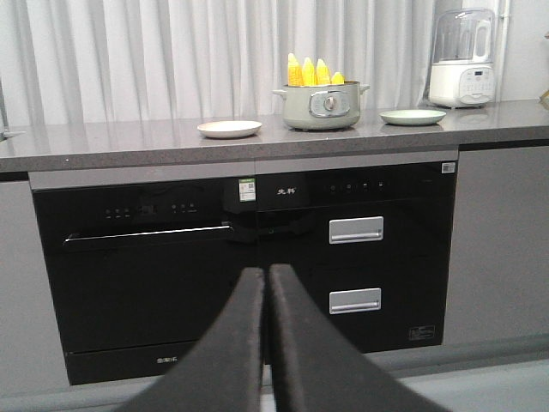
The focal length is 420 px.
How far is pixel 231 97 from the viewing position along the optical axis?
1733 millimetres

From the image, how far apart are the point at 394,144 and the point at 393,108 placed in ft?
2.227

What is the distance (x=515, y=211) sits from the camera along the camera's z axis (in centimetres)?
128.8

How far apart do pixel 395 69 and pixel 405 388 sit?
184.6 centimetres

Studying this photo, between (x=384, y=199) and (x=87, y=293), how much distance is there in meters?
0.884

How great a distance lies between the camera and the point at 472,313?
1.386 m

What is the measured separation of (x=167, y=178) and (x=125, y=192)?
118 mm

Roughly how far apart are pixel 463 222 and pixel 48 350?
127.1 cm

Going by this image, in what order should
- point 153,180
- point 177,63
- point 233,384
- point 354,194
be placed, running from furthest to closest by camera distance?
point 177,63, point 354,194, point 153,180, point 233,384

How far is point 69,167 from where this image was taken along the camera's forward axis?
1104mm

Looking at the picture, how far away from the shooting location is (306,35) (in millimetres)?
1670

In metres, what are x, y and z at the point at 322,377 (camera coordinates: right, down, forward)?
(0.009, 0.029, 0.067)

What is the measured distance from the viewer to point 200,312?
1.271 metres

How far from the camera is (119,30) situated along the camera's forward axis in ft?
5.294

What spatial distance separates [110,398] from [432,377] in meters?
1.031

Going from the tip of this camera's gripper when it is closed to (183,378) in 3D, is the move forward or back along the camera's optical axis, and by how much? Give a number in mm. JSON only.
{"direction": "back", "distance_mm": 54}

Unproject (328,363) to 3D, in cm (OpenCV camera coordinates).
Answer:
(1.1, 2.9, 7.1)

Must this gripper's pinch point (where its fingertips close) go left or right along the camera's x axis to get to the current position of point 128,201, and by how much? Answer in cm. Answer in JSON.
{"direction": "left", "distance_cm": 36.5}

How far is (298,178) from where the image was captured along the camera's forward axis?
1190 millimetres

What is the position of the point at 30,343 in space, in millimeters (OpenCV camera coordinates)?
(-666, 442, 1228)

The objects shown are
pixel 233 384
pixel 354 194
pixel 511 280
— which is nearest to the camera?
pixel 233 384

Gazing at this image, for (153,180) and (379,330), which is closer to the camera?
(153,180)

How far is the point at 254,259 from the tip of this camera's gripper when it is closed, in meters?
1.138

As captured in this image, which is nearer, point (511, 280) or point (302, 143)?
point (302, 143)

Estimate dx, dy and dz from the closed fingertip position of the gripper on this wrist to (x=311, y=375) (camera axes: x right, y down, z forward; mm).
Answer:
(7, -1, -53)

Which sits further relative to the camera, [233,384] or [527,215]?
[527,215]

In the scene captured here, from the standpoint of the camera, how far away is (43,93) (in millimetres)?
1653
